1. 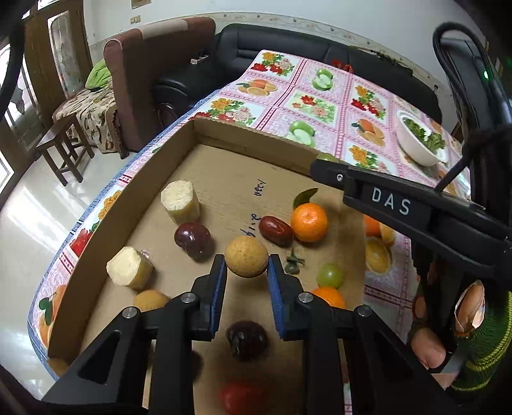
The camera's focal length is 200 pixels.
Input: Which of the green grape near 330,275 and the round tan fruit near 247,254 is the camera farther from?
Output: the green grape
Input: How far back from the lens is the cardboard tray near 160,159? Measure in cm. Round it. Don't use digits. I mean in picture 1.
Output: nineteen centimetres
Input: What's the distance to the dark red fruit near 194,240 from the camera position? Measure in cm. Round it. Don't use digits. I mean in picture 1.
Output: fourteen centimetres
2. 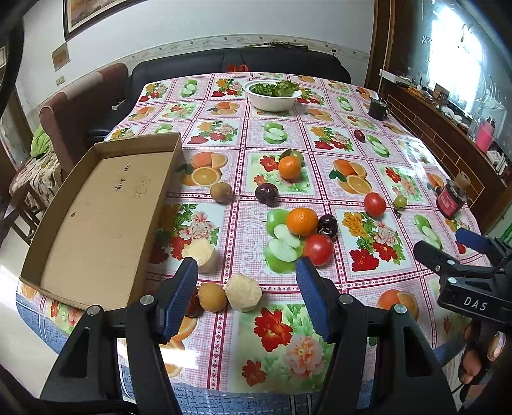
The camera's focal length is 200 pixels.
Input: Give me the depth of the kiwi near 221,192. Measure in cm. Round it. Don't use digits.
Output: twenty-four centimetres
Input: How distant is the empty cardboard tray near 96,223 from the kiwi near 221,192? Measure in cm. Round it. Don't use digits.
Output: nineteen centimetres
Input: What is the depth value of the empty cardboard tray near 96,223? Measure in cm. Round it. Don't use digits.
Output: twenty-two centimetres
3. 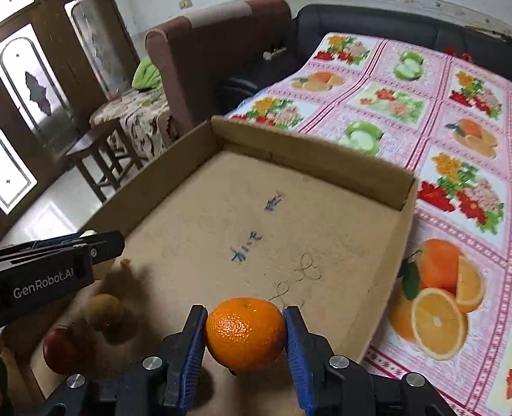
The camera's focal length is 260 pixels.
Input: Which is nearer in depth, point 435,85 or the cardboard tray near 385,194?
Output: the cardboard tray near 385,194
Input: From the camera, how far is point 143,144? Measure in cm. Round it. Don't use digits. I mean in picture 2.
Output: thirty-two centimetres
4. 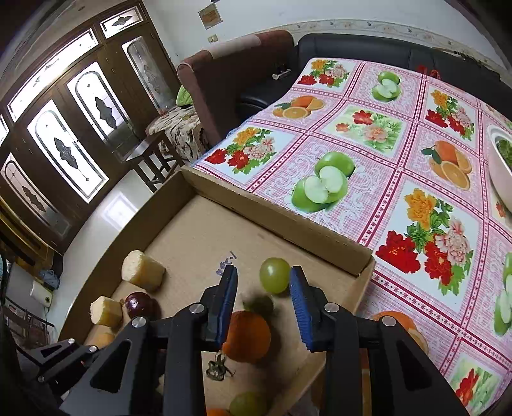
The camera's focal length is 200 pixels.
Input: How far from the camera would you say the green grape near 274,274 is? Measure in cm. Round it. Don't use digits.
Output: thirteen centimetres
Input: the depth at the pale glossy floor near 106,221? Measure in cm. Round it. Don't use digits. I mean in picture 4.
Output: one hundred eighty-four centimetres
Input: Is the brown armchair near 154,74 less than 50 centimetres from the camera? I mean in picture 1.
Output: no
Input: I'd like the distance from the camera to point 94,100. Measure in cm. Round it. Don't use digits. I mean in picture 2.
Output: ninety-eight centimetres
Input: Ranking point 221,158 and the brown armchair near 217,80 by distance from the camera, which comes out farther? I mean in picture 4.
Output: the brown armchair near 217,80
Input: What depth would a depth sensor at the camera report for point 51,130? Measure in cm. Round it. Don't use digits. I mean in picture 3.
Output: two hundred eleven centimetres
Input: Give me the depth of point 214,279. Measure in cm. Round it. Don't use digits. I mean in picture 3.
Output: seventeen centimetres
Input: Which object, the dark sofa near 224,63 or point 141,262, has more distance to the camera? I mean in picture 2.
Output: the dark sofa near 224,63
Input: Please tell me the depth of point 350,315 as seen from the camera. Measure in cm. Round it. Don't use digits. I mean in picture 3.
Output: fourteen centimetres
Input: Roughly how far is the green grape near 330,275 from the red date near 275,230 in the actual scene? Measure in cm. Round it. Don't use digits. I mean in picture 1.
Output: six centimetres
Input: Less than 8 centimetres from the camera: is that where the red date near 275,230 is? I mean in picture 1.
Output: no
